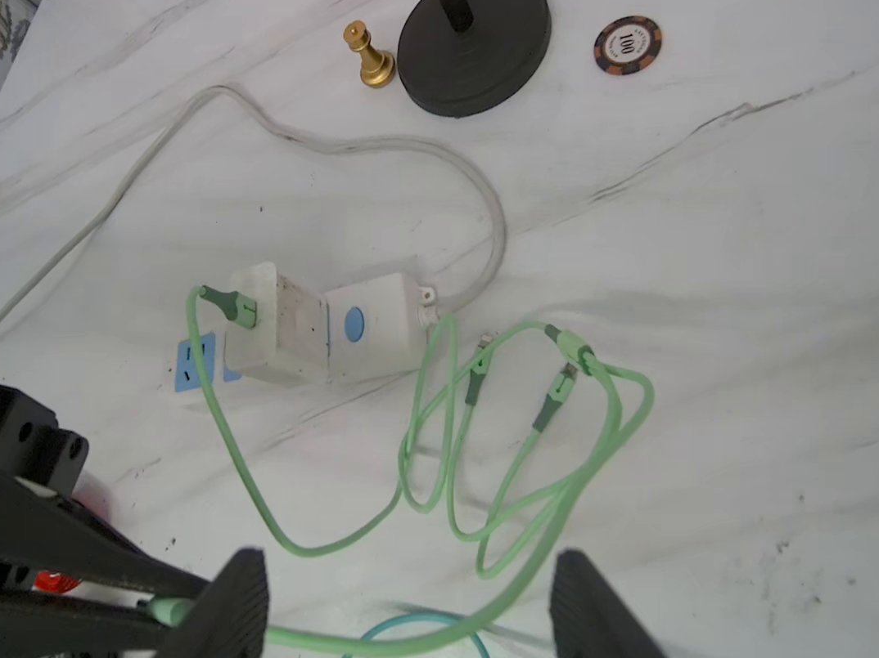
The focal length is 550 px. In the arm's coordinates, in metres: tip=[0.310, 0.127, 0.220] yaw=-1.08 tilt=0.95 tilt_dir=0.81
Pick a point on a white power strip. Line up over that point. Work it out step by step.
White power strip: pixel (372, 326)
Spot straight below the gripper: (583, 561)
Error right in the picture ≈ -0.102 m
Error up in the picture ≈ 0.116 m
Picture right, in the arm's axes = (cos(yaw), sin(yaw)) = (cos(-1.08), sin(-1.08)) = (0.471, -0.882)
Picture up, in the arm's axes = (-sin(yaw), cos(yaw)) = (0.882, 0.471)
Move = error right * picture right + error up * picture up = -0.102 * (0.471, -0.882) + 0.116 * (0.882, 0.471) = (0.054, 0.145) m
Goal = tip + move = (0.310, 0.127) + (0.054, 0.145) = (0.364, 0.272) m
Distance to move = sqrt(0.054^2 + 0.145^2) = 0.155 m
Lined up before moving (within 0.02 m)? 0.155 >= 0.02, so no
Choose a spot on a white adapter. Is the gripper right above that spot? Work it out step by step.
White adapter: pixel (268, 317)
Spot straight below the gripper: (583, 561)
Error right in the picture ≈ -0.135 m
Error up in the picture ≈ 0.107 m
Picture right, in the arm's axes = (cos(yaw), sin(yaw)) = (cos(-1.08), sin(-1.08)) = (0.471, -0.882)
Picture up, in the arm's axes = (-sin(yaw), cos(yaw)) = (0.882, 0.471)
Move = error right * picture right + error up * picture up = -0.135 * (0.471, -0.882) + 0.107 * (0.882, 0.471) = (0.031, 0.169) m
Goal = tip + move = (0.310, 0.127) + (0.031, 0.169) = (0.341, 0.296) m
Distance to move = sqrt(0.031^2 + 0.169^2) = 0.172 m
Lined up (within 0.02 m)? 0.172 >= 0.02, so no
